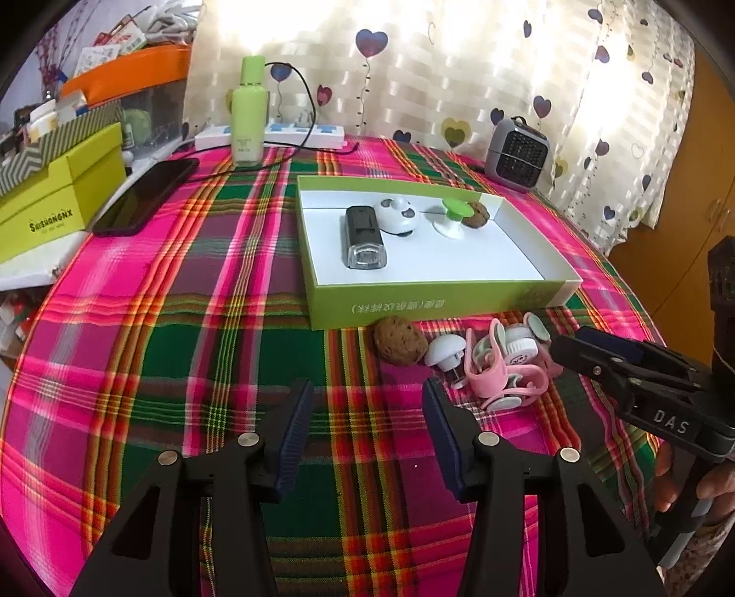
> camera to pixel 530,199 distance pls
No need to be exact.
45 centimetres
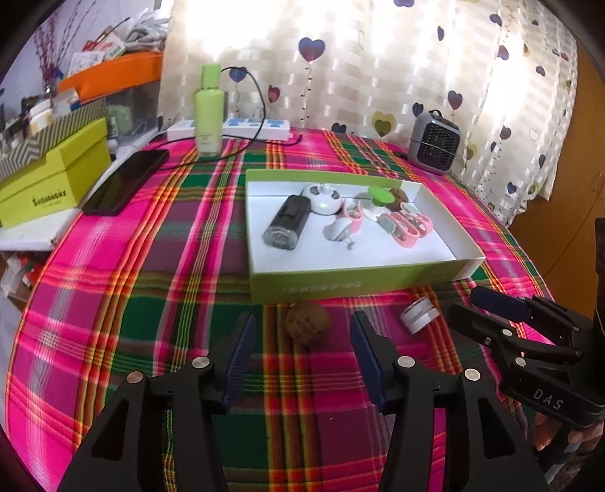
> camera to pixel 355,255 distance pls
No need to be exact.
22 centimetres
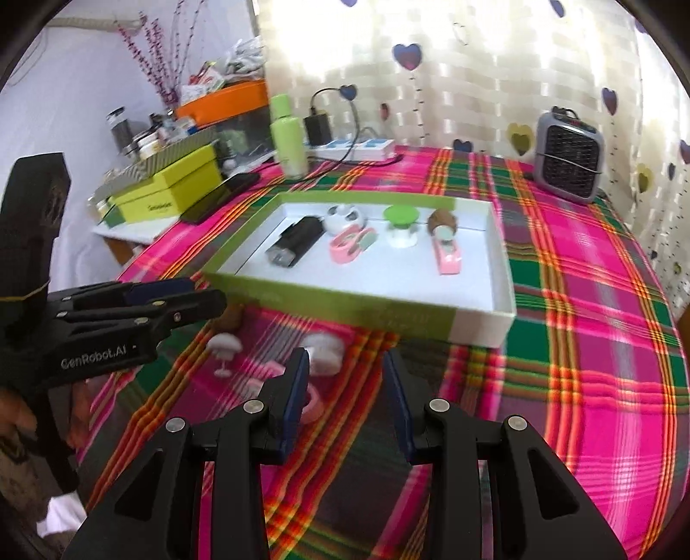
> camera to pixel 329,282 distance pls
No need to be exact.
22 centimetres
